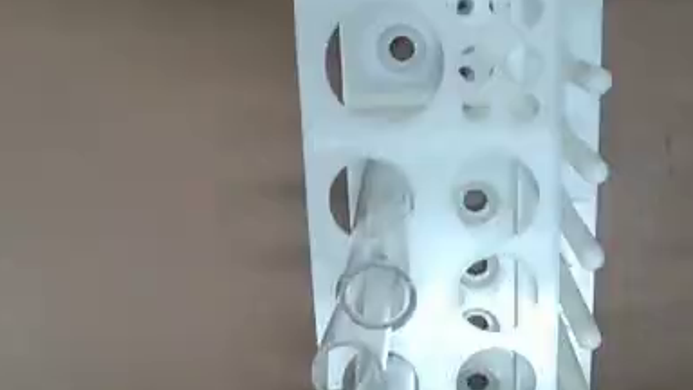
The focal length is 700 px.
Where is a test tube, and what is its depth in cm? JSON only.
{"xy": [374, 287], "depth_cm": 18.9}
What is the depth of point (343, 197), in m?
0.282
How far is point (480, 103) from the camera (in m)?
0.217
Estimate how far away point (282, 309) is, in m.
0.298
